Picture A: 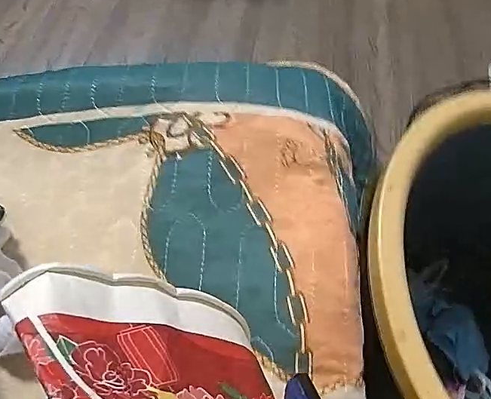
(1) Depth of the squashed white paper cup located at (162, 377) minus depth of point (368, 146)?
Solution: -22.5cm.
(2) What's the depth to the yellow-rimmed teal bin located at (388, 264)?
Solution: 21.2cm.
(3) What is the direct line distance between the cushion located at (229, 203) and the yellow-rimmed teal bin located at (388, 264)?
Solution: 9.0cm.
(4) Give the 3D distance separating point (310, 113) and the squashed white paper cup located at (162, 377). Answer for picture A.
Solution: 20.8cm.
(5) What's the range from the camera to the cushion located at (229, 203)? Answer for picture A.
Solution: 25.1cm.
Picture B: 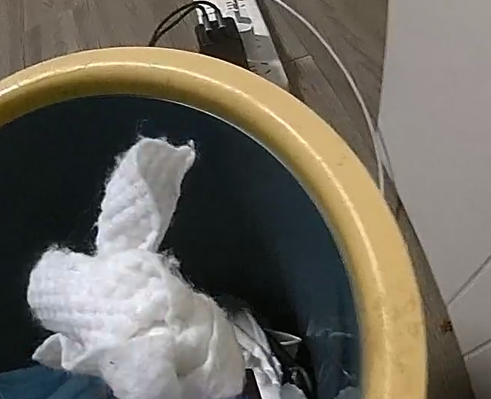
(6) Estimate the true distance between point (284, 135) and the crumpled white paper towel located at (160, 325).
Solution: 8.3cm.
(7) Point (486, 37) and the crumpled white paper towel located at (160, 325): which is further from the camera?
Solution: Point (486, 37).
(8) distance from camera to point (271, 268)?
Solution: 26.9cm.
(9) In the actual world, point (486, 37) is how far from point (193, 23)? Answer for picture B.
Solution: 44.7cm.
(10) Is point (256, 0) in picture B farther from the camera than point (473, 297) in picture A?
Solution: Yes.
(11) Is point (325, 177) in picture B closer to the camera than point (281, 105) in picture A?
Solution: Yes.
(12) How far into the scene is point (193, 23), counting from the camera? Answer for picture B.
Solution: 57.6cm.
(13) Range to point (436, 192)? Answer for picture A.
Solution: 31.6cm.
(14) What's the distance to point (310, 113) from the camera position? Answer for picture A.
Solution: 28.3cm.
